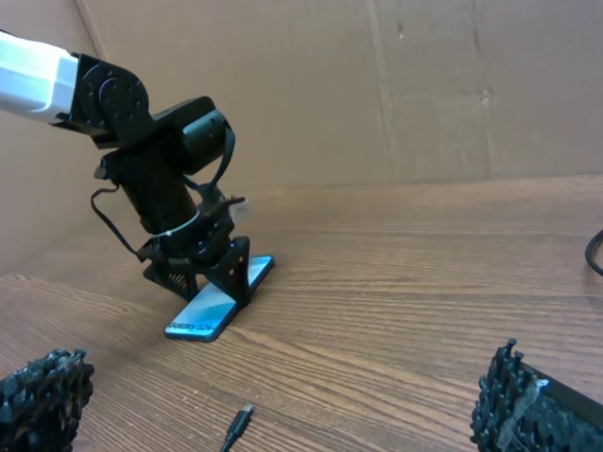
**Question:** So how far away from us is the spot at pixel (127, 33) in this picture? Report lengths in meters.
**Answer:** 0.876 meters

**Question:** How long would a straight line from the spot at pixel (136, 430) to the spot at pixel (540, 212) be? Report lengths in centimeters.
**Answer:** 48.0 centimeters

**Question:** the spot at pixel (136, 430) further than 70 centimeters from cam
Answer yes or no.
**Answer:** No

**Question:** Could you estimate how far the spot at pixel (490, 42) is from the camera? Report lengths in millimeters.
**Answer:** 522 millimeters

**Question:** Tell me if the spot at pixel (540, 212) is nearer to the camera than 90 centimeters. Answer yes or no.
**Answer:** Yes

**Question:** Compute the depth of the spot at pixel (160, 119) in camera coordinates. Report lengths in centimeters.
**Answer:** 37.8 centimeters

